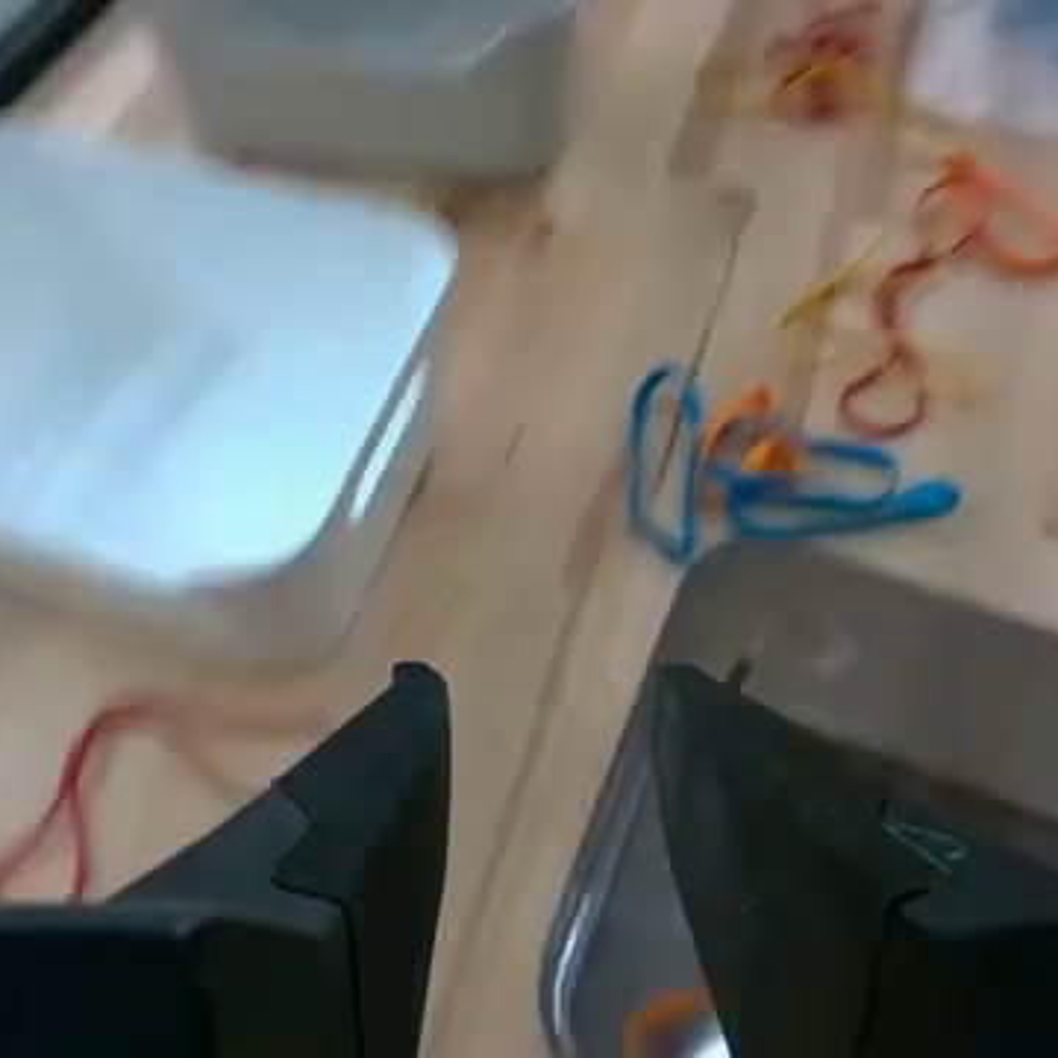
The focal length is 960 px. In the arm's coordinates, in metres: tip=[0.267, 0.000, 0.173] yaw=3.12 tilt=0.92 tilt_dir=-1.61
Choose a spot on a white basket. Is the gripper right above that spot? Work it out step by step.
White basket: at (127, 398)
Going straight down, the gripper lands at: (494, 962)
Gap right in the picture: about -0.138 m
Gap up in the picture: about 0.200 m
Picture right, in the arm's axes = (cos(yaw), sin(yaw)) = (cos(3.12), sin(3.12)) = (-1.000, 0.022)
Picture up, in the arm's axes = (-sin(yaw), cos(yaw)) = (-0.022, -1.000)
Move = gap right * picture right + gap up * picture up = -0.138 * (-1.000, 0.022) + 0.200 * (-0.022, -1.000) = (0.134, -0.203) m
Target = tip + move = (0.267, 0.000) + (0.134, -0.203) = (0.401, -0.203) m
Length of the move = sqrt(0.134^2 + (-0.203)^2) = 0.243 m
Lined up (within 0.02 m)? 0.243 >= 0.02, so no
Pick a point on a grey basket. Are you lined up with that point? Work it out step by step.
Grey basket: at (415, 86)
Going straight down, the gripper lands at: (494, 962)
Gap right in the picture: about -0.028 m
Gap up in the picture: about 0.328 m
Picture right, in the arm's axes = (cos(yaw), sin(yaw)) = (cos(3.12), sin(3.12)) = (-1.000, 0.022)
Picture up, in the arm's axes = (-sin(yaw), cos(yaw)) = (-0.022, -1.000)
Move = gap right * picture right + gap up * picture up = -0.028 * (-1.000, 0.022) + 0.328 * (-0.022, -1.000) = (0.021, -0.329) m
Target = tip + move = (0.267, 0.000) + (0.021, -0.329) = (0.288, -0.329) m
Length of the move = sqrt(0.021^2 + (-0.329)^2) = 0.330 m
Lined up (within 0.02 m)? 0.330 >= 0.02, so no
